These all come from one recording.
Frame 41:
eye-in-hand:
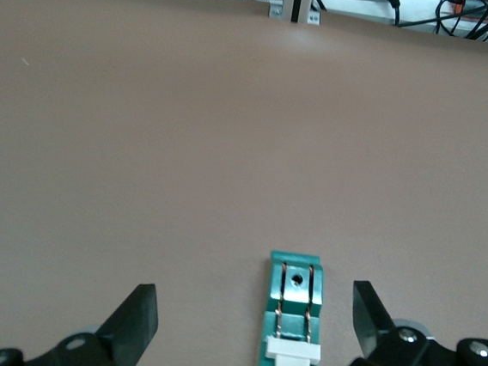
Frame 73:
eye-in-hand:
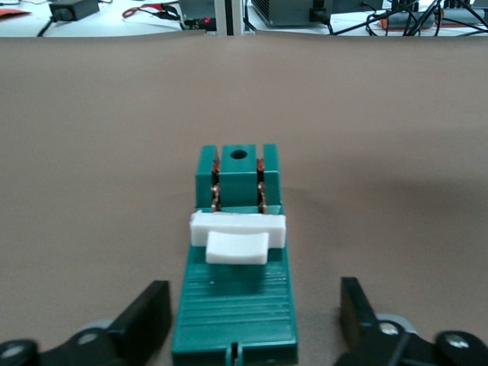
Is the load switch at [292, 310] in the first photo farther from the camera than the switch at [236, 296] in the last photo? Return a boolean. True
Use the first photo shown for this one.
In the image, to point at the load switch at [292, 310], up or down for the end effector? down
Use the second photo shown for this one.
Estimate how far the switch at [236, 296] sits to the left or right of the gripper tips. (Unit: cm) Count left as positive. +0.4
